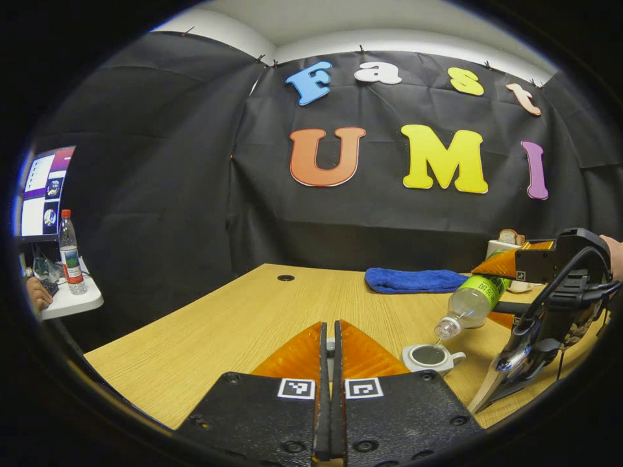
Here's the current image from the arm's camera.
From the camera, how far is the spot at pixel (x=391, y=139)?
68.4 cm or so.
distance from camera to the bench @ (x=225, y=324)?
It's 31.7 cm away.
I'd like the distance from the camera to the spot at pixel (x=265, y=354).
Maybe 24.7 cm.
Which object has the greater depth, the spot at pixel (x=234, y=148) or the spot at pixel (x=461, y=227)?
The spot at pixel (x=234, y=148) lies farther out.
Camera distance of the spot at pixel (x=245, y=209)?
Looks like 86.9 cm.
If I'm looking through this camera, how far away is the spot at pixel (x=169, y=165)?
Depth: 59.9 cm.
